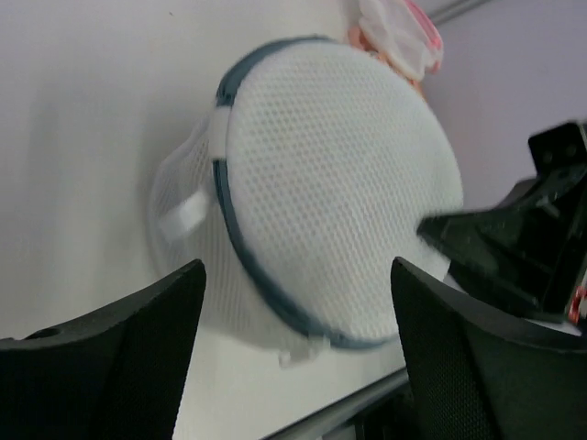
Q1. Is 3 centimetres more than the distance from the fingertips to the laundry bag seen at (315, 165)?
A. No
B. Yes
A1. A

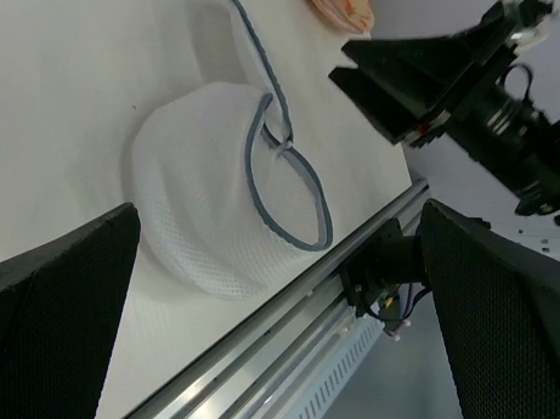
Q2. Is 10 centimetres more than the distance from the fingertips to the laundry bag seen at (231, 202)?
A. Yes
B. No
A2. B

